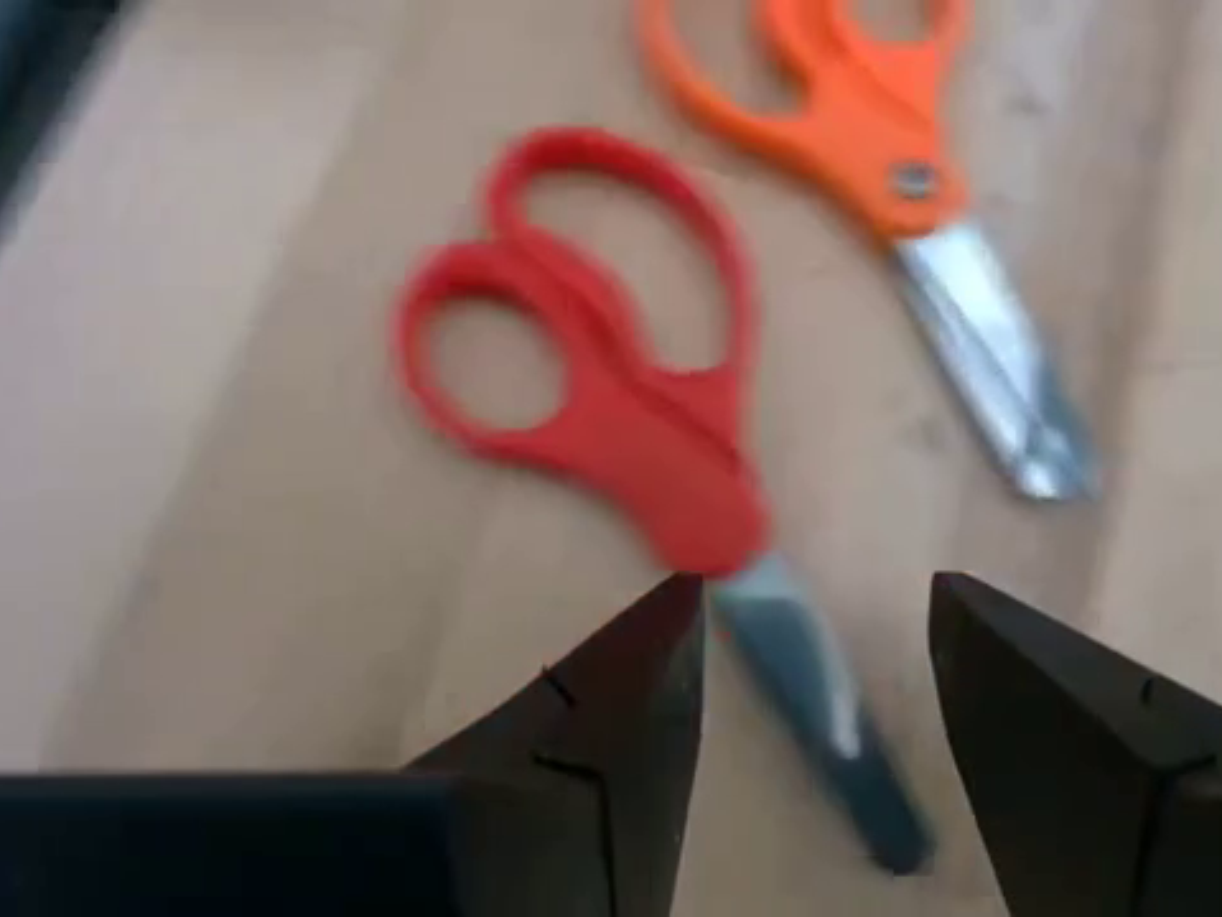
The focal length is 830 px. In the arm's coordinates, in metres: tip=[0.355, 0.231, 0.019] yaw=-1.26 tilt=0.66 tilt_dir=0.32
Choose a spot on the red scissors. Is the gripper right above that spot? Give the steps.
Red scissors: pixel (594, 370)
Spot straight below the gripper: (809, 611)
Gap right in the picture ≈ -0.032 m
Gap up in the picture ≈ 0.034 m
Picture right, in the arm's axes = (cos(yaw), sin(yaw)) = (cos(-1.26), sin(-1.26)) = (0.306, -0.952)
Picture up, in the arm's axes = (-sin(yaw), cos(yaw)) = (0.952, 0.306)
Move = gap right × picture right + gap up × picture up = -0.032 × (0.306, -0.952) + 0.034 × (0.952, 0.306) = (0.023, 0.041) m
New position = tip + move = (0.355, 0.231) + (0.023, 0.041) = (0.378, 0.272) m
Distance to move = √(0.023² + 0.041²) = 0.047 m
Lined up (within 0.02 m)? 0.047 ≥ 0.02, so no
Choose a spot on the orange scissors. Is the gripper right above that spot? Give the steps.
Orange scissors: pixel (871, 115)
Spot straight below the gripper: (809, 611)
Gap right in the picture ≈ 0.012 m
Gap up in the picture ≈ 0.083 m
Picture right, in the arm's axes = (cos(yaw), sin(yaw)) = (cos(-1.26), sin(-1.26)) = (0.306, -0.952)
Picture up, in the arm's axes = (-sin(yaw), cos(yaw)) = (0.952, 0.306)
Move = gap right × picture right + gap up × picture up = 0.012 × (0.306, -0.952) + 0.083 × (0.952, 0.306) = (0.083, 0.014) m
New position = tip + move = (0.355, 0.231) + (0.083, 0.014) = (0.438, 0.245) m
Distance to move = √(0.083² + 0.014²) = 0.084 m
Lined up (within 0.02 m)? 0.084 ≥ 0.02, so no
